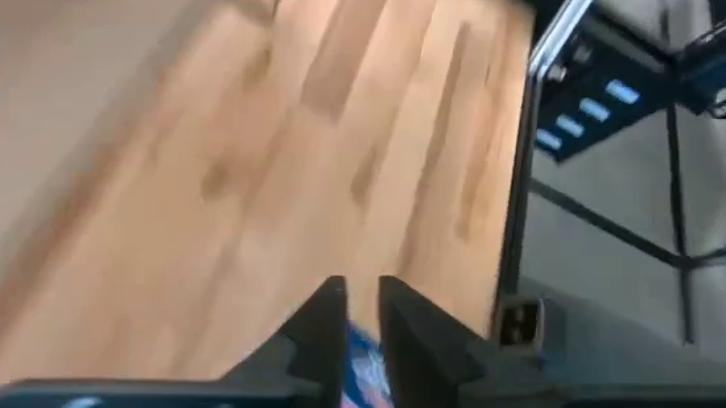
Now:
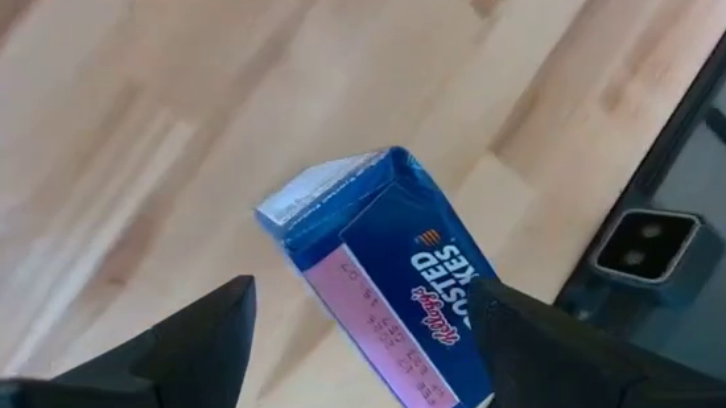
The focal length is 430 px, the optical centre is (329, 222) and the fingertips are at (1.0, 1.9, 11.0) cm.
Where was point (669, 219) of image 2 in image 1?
[526, 305]
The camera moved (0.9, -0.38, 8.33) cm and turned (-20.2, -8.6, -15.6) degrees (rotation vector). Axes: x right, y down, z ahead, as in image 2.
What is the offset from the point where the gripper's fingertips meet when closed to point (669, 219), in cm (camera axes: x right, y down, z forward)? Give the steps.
Match in image 1: (526, 305)
Lens distortion: small
With the camera's turn undone = (526, 305) rotated by (20.2, 8.6, 15.6) degrees = (592, 216)
Shift in x = 592 - 669 = -77 px
Pixels from centre = 592 - 329 = 263 px
Depth = (focal length × move right - pixels from centre × move ahead) / shift = (430 × 0.9 - 263 × 8.33) / (-77) = (387 - 2190.79) / (-77) = -1803.79 / (-77) = 23.4 cm
Right of the camera ≈ 18.8 cm
Down from the camera ≈ -0.2 cm
From the fingertips = (right, down, depth) - fingertips = (18.8, -0.2, 23.4) - (1.0, 1.9, 11.0) = (17.8, -2.1, 12.4) cm
Would the fingertips close on that exact spot? no
